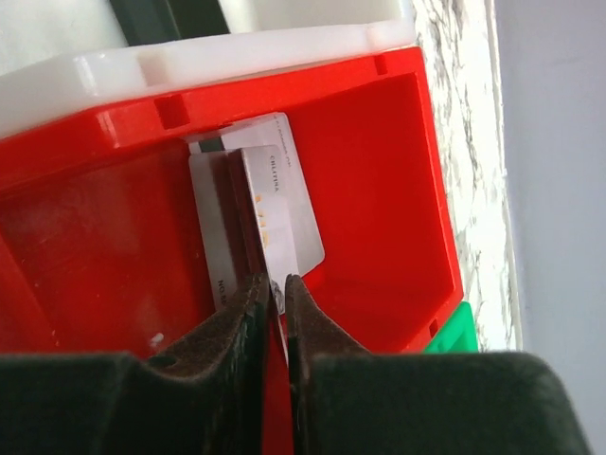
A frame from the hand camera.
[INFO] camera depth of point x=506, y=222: 47.2 centimeters
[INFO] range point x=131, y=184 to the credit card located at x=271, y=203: 7.0 centimeters
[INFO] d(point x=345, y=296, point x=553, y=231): 36.4 centimeters
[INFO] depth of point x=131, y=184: 15.8 centimeters
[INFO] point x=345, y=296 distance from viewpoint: 21.8 centimeters
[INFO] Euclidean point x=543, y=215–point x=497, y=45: 19.7 centimeters
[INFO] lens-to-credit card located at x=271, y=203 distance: 20.5 centimeters
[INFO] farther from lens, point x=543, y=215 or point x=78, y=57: point x=543, y=215
